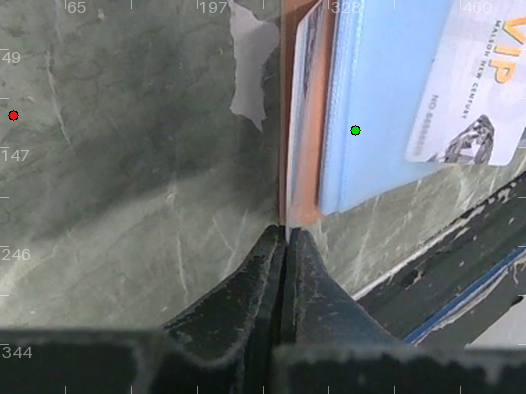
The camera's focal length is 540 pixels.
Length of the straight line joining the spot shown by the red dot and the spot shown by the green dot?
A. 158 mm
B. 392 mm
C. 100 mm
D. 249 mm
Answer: C.
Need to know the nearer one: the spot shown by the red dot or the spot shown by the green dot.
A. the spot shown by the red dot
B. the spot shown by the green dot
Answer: A.
